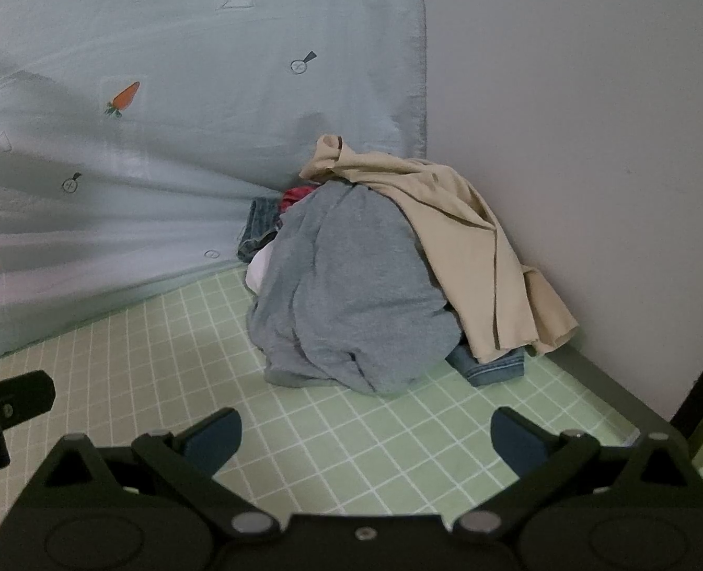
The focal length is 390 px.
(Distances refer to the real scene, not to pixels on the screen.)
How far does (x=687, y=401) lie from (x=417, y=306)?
0.410m

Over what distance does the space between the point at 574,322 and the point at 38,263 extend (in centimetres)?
89.8

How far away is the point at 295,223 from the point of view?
57.1 centimetres

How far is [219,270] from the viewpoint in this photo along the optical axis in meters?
0.756

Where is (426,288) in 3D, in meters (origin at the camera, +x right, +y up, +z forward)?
(0.101, -0.004, 0.521)

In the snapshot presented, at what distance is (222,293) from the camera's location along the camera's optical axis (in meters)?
0.689

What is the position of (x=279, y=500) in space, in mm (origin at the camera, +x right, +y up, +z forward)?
(-77, -220, 355)

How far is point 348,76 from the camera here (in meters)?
0.677

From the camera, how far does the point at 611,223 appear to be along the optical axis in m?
0.434

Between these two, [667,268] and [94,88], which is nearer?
[667,268]

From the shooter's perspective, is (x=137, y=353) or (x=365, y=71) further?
(x=365, y=71)

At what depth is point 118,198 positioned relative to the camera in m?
0.616

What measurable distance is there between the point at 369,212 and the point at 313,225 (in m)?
0.087

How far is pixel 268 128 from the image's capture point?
675 millimetres

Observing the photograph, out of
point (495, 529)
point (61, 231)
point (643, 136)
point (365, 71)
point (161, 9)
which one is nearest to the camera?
point (495, 529)

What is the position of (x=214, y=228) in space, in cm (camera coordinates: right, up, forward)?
(-28.0, 12.0, 76.3)

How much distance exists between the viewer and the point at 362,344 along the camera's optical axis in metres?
0.486

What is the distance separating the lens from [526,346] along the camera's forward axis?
0.555m

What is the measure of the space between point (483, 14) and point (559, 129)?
244 mm

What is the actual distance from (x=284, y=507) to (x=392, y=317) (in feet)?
0.906

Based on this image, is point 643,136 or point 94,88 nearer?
point 643,136

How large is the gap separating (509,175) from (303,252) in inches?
13.85

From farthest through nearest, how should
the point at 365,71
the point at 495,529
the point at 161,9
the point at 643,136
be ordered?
the point at 365,71
the point at 161,9
the point at 643,136
the point at 495,529
